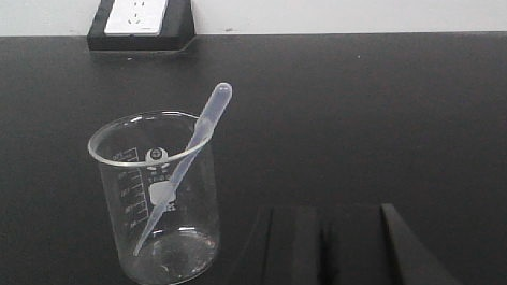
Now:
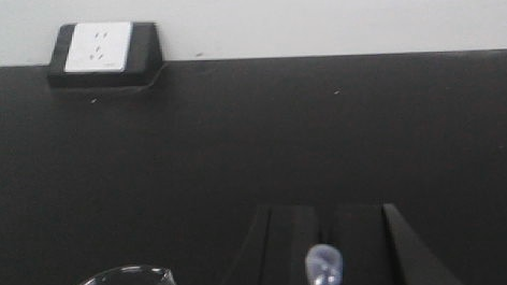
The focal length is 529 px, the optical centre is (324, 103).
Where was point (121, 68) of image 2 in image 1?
[157, 31]
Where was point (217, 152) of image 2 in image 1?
[244, 93]
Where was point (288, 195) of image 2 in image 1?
[311, 122]
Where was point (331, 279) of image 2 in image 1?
moved
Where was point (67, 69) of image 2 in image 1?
[106, 31]
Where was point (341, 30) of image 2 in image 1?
[364, 8]
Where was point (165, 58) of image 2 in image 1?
[198, 32]
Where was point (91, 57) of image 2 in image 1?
[129, 22]
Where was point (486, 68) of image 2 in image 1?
[503, 42]
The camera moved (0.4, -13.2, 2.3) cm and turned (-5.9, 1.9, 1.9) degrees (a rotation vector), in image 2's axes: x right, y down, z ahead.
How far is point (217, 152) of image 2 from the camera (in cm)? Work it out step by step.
In image 1: (244, 93)
Lens distortion: small
Without the rotation = (244, 93) rotated by (5.9, -1.9, -1.9) degrees = (224, 41)
Disparity in y = 41 - 152 = -111 px
Pixels from centre = 41 - 103 = -62 px
Depth = (focal length * move down - pixels from centre * move ahead) / disparity = (529 * (-13.2) - (-62) * 2.3) / (-111) = (-6982.8 - (-142.6)) / (-111) = -6840.2 / (-111) = 61.6 cm
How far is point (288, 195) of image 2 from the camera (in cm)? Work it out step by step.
In image 1: (311, 122)
Lens distortion: small
Without the rotation = (311, 122) rotated by (5.9, -1.9, -1.9) degrees = (293, 68)
Disparity in y = 68 - 195 = -127 px
Pixels from centre = 68 - 103 = -35 px
Depth = (focal length * move down - pixels from centre * move ahead) / disparity = (529 * (-13.2) - (-35) * 2.3) / (-127) = (-6982.8 - (-80.5)) / (-127) = -6902.3 / (-127) = 54.3 cm
